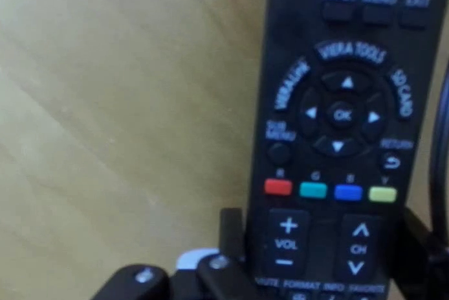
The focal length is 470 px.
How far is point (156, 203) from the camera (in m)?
0.18
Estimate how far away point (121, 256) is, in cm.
19.0
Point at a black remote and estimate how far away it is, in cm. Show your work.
Pixel: (356, 7)
Endpoints: (255, 138), (414, 153)
Span in pixels = √((414 - 255)² + (153 - 138)²) = 160 px
True span ≈ 4.8 cm
Distance from the camera = focal length · true span / span in pixels = 470 · 4.8 / 160 = 14.1 cm
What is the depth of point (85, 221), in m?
0.18
